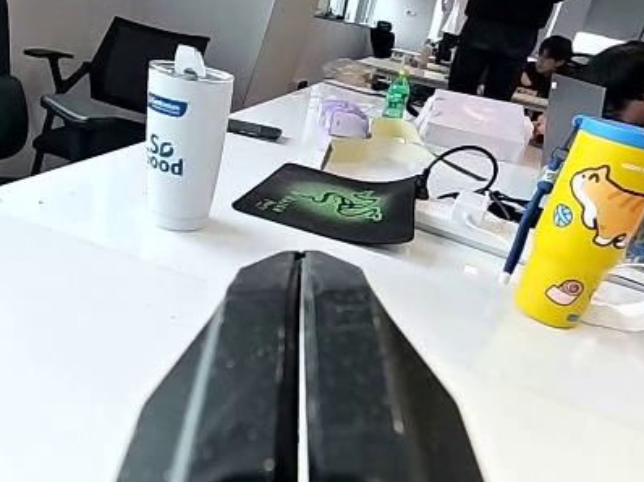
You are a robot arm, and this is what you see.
Give the 3D distance separating point (588,215) and point (468,253). Use centimetres. Answer: 19.8 cm
Give the 3D distance separating point (59,463) and point (550,175). Use centimetres. Answer: 49.7 cm
Give the 3D distance separating point (73,400) and point (241,283). Use centimetres. Answer: 27.2 cm
What's the camera's distance to point (241,283)? Use centimetres. Answer: 7.9 cm
Which is nearer to the camera, would you say: point (59,463) or point (476,340)? Answer: Point (59,463)
depth from camera for point (468,253)
Use centimetres. Answer: 66.4 cm
Please tell me the depth of point (588,215) as seen from the camera. Use centimetres. Answer: 47.8 cm
Point (73,400) and point (550,175): how much farther off is the second one? Use centimetres. Answer: 22.8 cm
